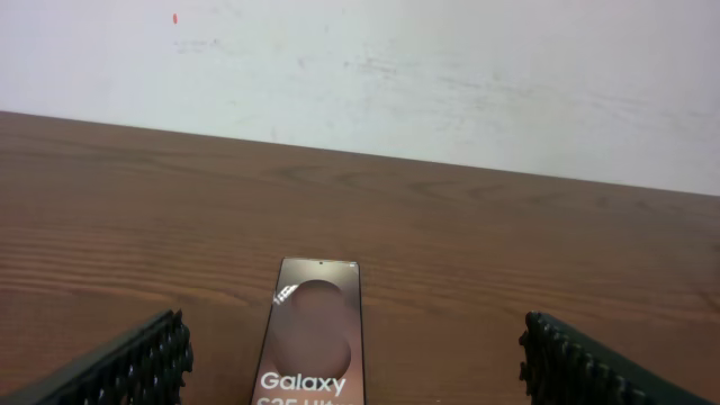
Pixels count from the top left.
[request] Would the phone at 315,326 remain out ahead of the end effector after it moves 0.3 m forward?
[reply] No.
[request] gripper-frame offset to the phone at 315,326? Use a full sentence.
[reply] Move the gripper 0.039 m left, 0.153 m down and 0.156 m forward.
